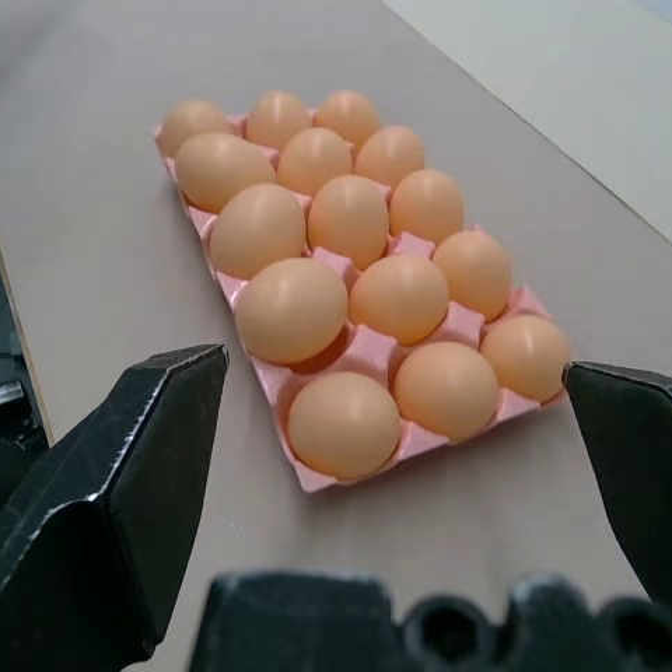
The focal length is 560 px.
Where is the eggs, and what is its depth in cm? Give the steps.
Position in the image: (349, 221)
Endpoints: (312, 200), (388, 235)
Size in pixels = √((388 - 312)² + (235 - 200)²) = 84 px
True size ≈ 4.0 cm
Depth = focal length · true size / size in pixels = 560 · 4.0 / 84 = 26.7 cm
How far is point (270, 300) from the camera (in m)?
0.21
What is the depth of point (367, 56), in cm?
48.4
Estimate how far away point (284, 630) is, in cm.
4.5
